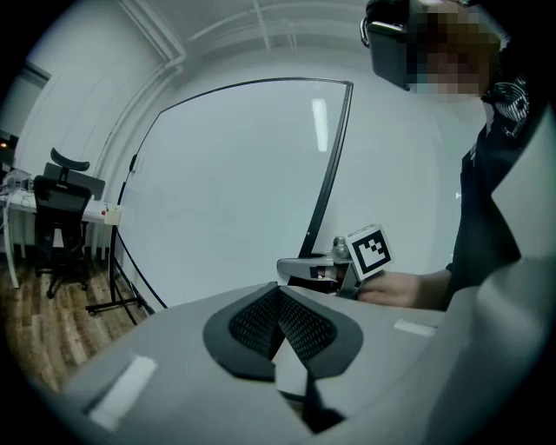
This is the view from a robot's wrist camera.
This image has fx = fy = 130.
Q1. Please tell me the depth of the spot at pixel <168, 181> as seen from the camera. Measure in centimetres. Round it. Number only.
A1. 43

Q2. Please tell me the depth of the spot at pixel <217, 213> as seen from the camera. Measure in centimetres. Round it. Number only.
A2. 35

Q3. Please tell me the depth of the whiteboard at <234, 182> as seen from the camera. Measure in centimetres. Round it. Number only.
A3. 35

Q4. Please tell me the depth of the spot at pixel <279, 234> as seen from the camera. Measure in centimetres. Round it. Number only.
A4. 30

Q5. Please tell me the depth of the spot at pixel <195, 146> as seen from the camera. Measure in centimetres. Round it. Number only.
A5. 41

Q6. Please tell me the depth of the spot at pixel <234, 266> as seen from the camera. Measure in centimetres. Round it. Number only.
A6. 32

